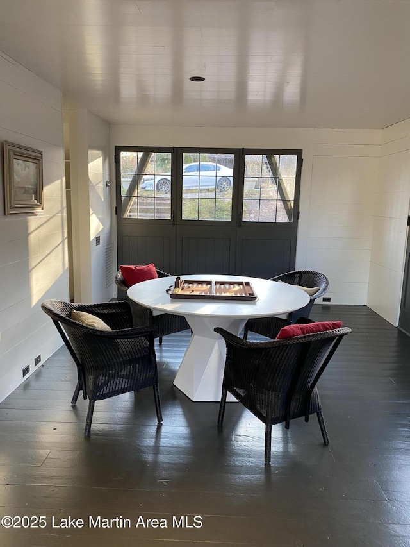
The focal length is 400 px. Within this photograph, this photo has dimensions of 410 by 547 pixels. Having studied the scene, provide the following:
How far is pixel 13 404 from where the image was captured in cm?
287

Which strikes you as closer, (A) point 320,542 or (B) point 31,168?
(A) point 320,542

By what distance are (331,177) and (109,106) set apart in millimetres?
3165

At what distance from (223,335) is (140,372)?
1.97 feet

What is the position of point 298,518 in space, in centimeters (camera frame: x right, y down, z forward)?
(45, 116, 191)

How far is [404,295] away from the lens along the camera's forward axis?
484cm

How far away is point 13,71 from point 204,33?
58.9 inches

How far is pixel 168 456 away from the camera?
233 cm

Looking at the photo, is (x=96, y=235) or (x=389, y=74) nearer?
(x=389, y=74)

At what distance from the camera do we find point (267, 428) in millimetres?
2270

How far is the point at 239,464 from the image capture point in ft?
7.48

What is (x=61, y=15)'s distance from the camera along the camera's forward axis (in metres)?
2.21

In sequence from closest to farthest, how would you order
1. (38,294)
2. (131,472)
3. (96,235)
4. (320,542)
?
1. (320,542)
2. (131,472)
3. (38,294)
4. (96,235)

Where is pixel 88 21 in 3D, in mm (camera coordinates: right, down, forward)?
(-663, -1436, 2293)

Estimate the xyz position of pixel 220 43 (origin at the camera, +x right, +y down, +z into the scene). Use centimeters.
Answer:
(10, -147, 257)

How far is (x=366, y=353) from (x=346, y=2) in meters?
3.11

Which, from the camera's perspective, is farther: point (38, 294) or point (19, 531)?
point (38, 294)

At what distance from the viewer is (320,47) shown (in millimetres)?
2588

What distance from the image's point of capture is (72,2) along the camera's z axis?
81.3 inches

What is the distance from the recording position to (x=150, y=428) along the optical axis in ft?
8.57

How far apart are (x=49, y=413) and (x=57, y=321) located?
0.73 metres

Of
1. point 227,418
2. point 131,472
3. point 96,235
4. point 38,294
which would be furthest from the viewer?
point 96,235

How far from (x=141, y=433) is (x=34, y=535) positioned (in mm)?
852
